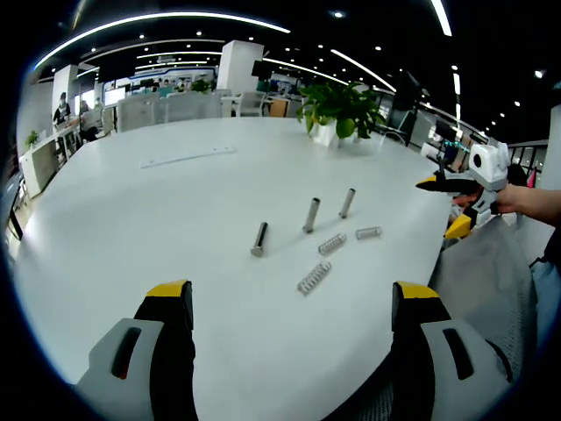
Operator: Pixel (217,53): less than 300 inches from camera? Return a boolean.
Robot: True
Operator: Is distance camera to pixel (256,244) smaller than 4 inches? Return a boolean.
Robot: False
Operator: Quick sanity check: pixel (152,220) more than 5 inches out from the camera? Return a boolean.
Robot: True
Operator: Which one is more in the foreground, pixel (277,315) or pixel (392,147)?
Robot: Pixel (277,315)
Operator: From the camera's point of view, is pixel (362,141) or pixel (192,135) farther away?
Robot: Pixel (362,141)
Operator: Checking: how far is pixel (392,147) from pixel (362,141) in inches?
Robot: 13.3 inches
